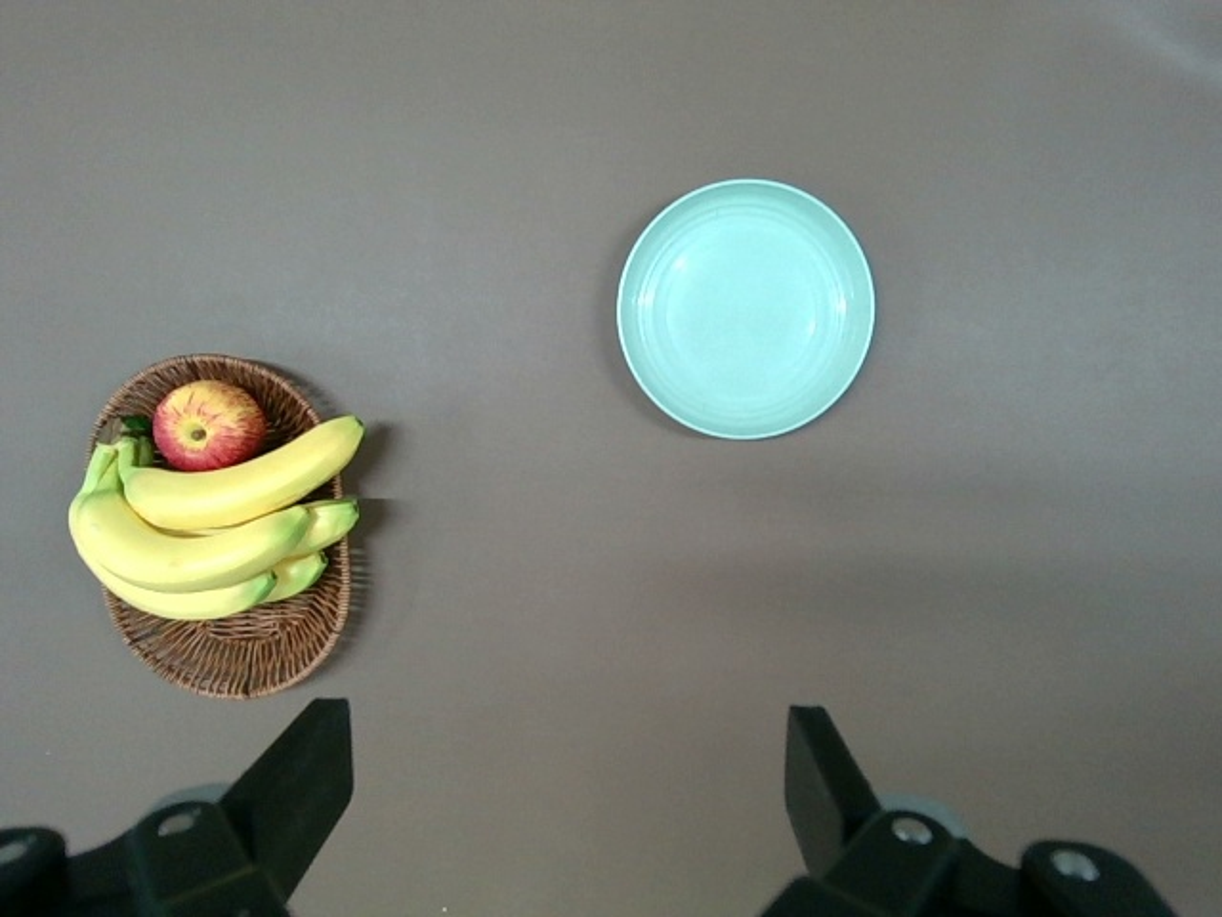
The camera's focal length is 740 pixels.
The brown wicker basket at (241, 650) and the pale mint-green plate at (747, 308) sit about 19.8 inches from each other.
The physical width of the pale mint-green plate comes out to 7.9 inches.
